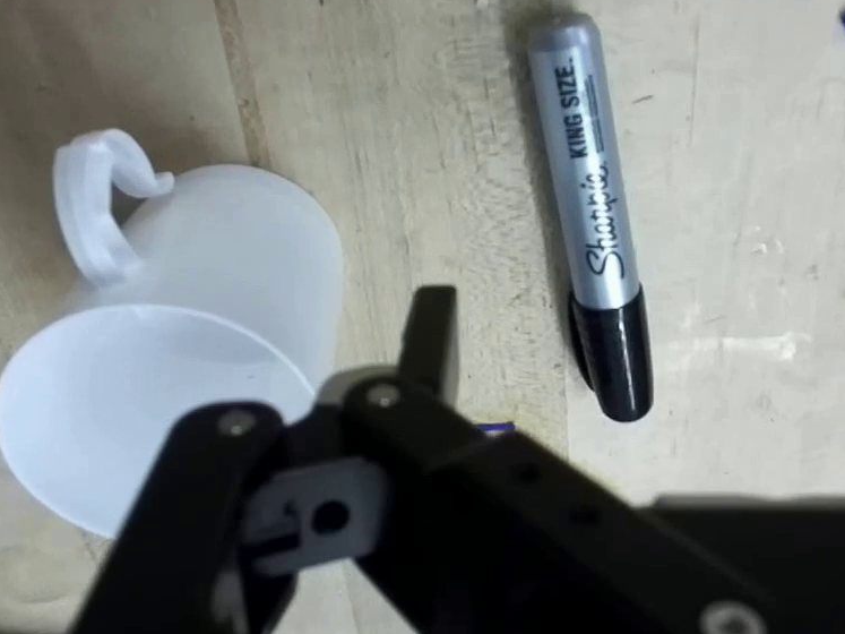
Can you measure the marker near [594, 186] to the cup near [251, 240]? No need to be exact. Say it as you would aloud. Ten centimetres
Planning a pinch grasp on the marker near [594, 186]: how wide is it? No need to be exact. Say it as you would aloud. Two centimetres
